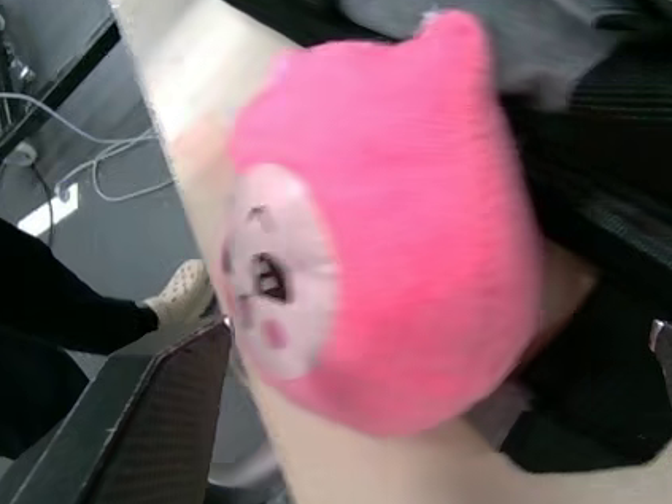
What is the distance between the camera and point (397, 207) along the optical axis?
112 millimetres

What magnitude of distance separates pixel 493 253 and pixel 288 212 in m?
0.040

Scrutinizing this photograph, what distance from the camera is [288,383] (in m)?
0.129

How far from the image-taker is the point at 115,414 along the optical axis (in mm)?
68

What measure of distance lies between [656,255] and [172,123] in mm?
204

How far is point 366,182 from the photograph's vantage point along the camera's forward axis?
11.5 cm

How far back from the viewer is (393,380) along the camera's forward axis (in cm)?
11.7

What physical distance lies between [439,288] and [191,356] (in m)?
0.045

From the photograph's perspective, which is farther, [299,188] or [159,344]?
[299,188]

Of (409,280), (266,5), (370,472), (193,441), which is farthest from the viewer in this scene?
(266,5)

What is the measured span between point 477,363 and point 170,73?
0.215 metres

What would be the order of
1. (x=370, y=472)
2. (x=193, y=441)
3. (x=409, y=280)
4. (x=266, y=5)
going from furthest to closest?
1. (x=266, y=5)
2. (x=370, y=472)
3. (x=409, y=280)
4. (x=193, y=441)

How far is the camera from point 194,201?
237 mm

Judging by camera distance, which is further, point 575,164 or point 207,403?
point 575,164

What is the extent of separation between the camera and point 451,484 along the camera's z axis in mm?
142

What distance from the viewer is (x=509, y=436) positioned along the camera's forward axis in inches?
5.34

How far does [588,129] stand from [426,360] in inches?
2.06

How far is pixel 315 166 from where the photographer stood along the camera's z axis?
0.120 m

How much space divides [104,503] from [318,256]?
0.063 metres

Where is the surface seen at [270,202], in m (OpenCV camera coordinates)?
(-0.013, -0.009, 0.126)

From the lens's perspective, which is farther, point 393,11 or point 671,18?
point 393,11

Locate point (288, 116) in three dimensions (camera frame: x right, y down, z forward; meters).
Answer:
(-0.010, -0.027, 0.128)

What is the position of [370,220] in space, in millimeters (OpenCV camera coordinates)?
(6, -5, 113)
